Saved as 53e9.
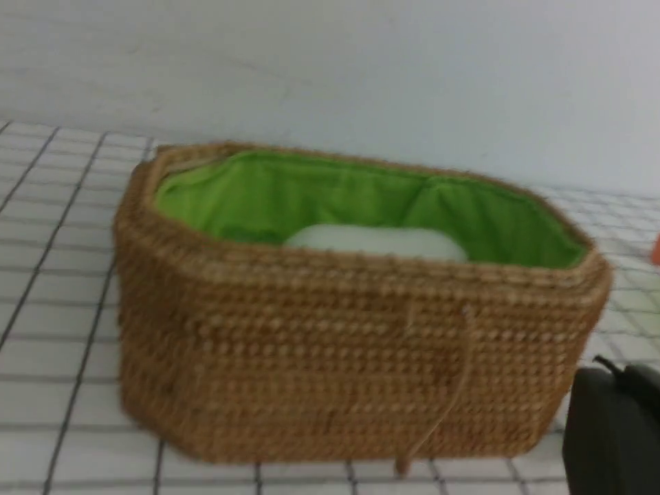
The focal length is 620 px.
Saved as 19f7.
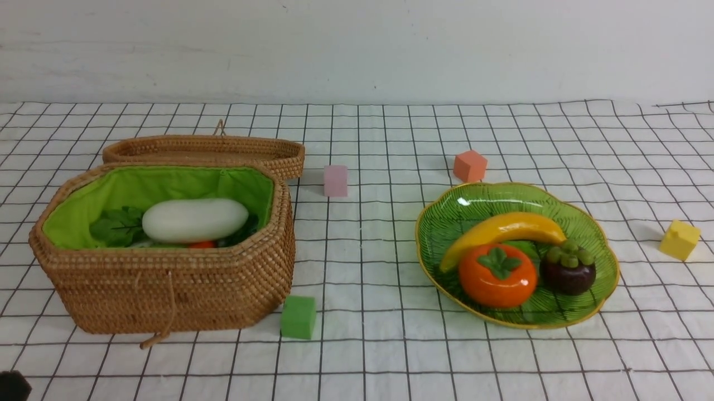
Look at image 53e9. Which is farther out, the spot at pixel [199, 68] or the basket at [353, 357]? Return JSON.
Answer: {"result": "spot at pixel [199, 68]"}
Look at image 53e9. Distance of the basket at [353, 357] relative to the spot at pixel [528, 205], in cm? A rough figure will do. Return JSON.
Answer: {"result_cm": 20}
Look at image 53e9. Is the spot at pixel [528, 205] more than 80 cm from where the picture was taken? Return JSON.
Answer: {"result": false}
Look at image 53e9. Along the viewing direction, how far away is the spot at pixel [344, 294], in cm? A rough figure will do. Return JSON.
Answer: {"result_cm": 27}
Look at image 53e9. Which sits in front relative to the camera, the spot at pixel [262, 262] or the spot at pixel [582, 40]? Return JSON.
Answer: {"result": "spot at pixel [262, 262]"}
